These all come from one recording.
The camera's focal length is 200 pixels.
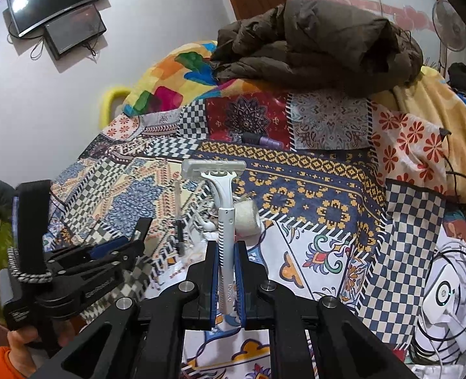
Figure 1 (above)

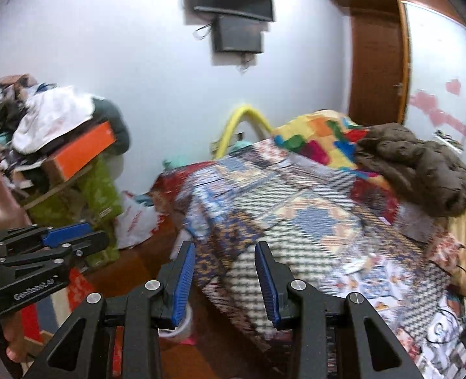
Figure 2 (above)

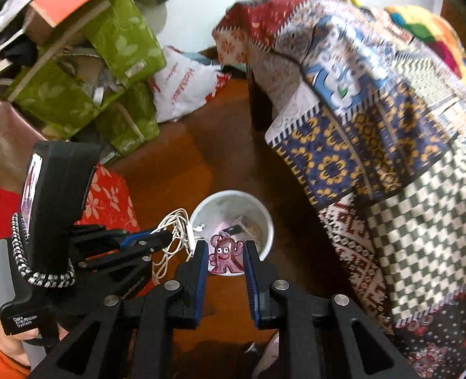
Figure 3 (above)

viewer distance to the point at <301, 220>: 58.4 centimeters
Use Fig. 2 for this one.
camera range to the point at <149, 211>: 103.7 centimeters
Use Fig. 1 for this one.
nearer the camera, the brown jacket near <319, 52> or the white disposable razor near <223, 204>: The white disposable razor
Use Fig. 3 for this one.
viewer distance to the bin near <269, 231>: 40.1 centimeters
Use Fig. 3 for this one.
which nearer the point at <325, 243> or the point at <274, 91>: The point at <274, 91>
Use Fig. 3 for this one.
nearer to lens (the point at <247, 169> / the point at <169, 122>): The point at <247, 169>
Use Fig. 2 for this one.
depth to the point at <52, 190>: 50.7 centimeters
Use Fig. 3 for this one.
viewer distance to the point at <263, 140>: 69.9 centimeters
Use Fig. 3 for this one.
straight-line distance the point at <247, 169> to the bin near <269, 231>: 30.9 centimeters
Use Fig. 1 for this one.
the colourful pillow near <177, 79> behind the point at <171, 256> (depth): 36.3 centimeters
